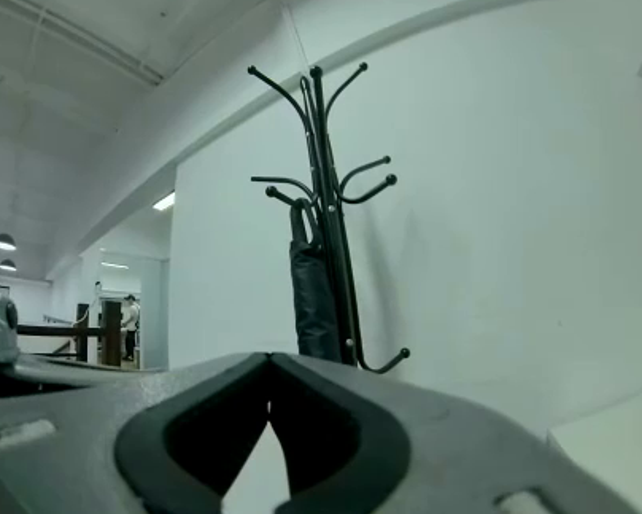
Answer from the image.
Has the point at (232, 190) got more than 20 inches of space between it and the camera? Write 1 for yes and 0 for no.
1
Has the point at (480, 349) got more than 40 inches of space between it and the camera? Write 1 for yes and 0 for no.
0
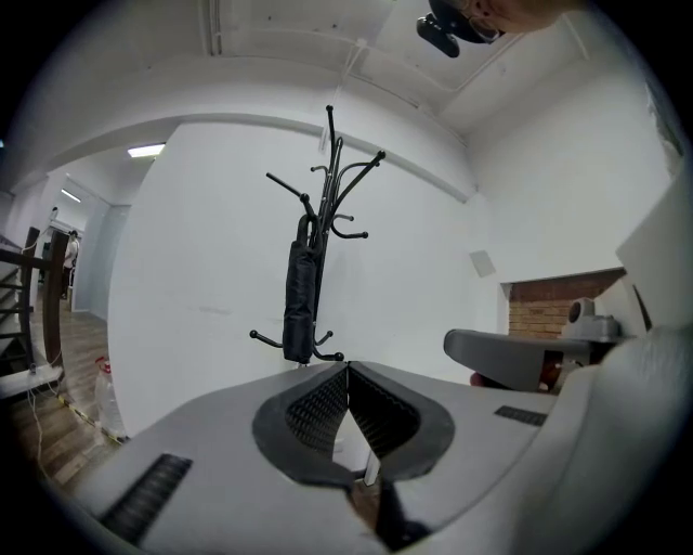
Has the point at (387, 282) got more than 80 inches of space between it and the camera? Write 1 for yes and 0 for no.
0
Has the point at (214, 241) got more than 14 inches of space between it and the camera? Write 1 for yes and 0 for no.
1
